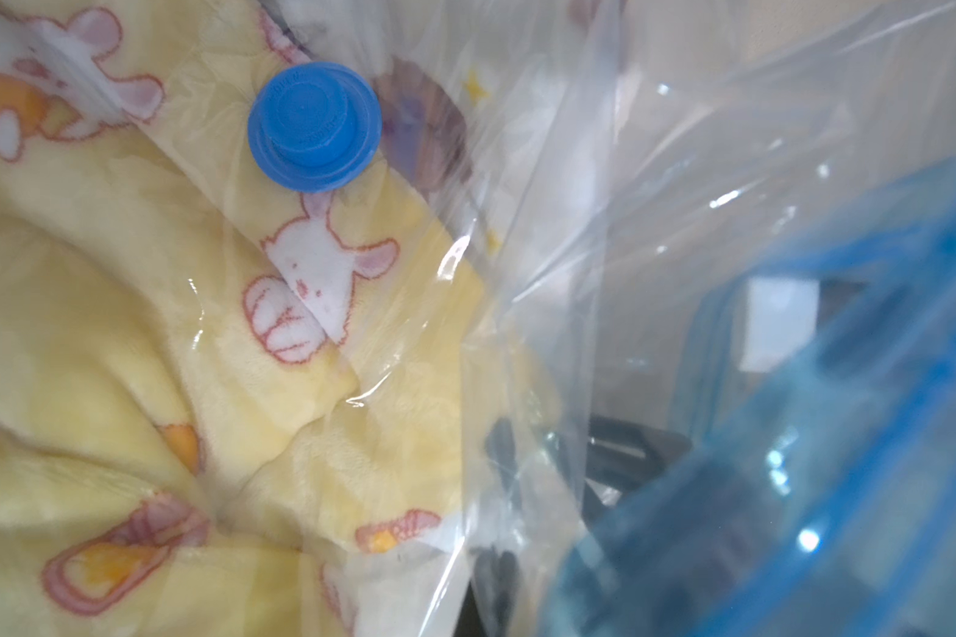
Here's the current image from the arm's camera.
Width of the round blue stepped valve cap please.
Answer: 4.8 centimeters or so.
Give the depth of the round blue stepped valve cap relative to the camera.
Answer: It's roughly 15.0 centimeters from the lens.
